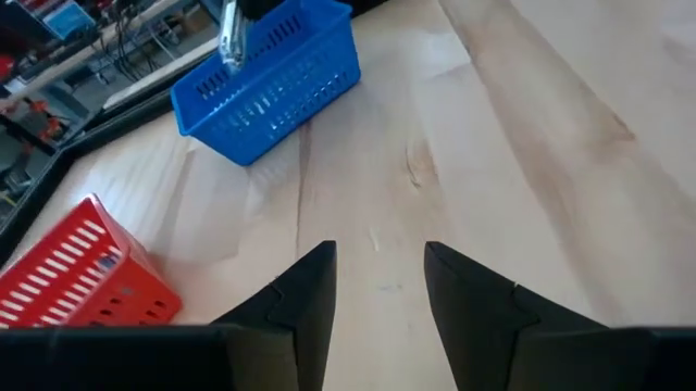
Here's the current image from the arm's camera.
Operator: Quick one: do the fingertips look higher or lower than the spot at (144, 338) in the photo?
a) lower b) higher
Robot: b) higher
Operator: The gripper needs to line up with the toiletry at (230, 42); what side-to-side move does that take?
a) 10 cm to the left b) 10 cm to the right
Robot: a) 10 cm to the left
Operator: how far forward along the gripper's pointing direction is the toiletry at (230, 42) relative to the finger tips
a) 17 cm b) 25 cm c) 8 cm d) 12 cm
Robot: a) 17 cm
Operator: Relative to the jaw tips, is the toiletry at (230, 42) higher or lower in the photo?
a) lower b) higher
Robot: b) higher
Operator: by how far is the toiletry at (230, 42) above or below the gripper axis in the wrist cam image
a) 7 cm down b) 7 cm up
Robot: b) 7 cm up
